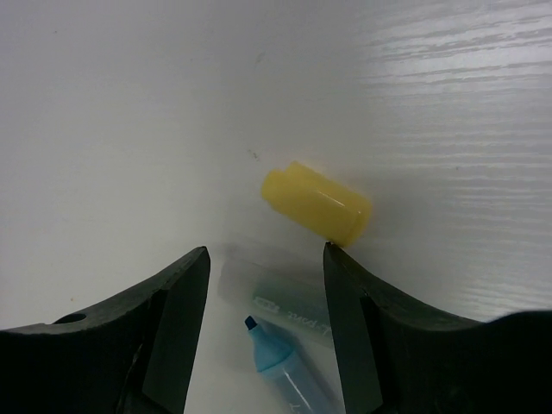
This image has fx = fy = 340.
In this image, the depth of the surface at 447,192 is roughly 13.7cm.
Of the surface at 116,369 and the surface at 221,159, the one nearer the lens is the surface at 116,369.
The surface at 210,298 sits 18.6cm from the camera.
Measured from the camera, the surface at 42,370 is 5.0cm away.
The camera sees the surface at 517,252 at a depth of 13.2cm.
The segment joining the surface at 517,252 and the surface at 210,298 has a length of 14.5cm.
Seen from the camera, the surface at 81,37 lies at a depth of 18.4cm.
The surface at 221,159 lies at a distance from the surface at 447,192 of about 10.3cm.
